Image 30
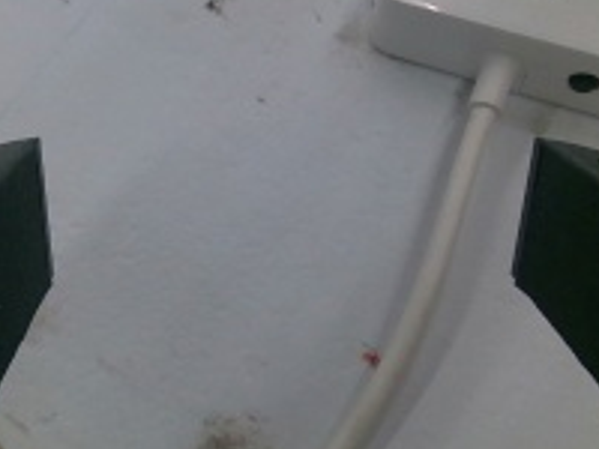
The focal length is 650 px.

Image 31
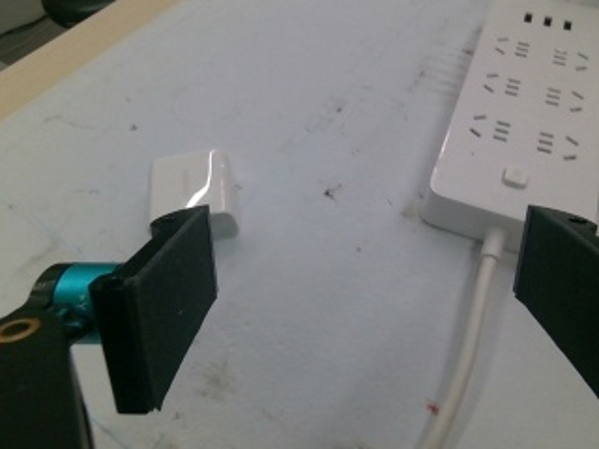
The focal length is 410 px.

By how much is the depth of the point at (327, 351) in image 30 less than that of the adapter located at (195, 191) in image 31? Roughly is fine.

5 cm

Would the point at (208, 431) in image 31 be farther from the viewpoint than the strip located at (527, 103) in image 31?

no

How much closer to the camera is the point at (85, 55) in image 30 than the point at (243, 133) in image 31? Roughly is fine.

7 cm

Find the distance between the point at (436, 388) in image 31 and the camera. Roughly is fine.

19 cm

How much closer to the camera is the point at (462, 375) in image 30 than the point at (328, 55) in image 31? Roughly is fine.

15 cm

